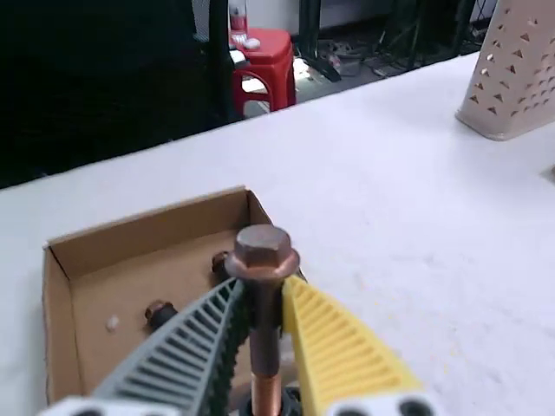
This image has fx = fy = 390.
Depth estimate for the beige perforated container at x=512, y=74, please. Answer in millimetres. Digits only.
428

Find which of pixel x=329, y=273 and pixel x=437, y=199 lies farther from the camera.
pixel x=437, y=199

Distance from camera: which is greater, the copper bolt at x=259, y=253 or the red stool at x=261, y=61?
red stool

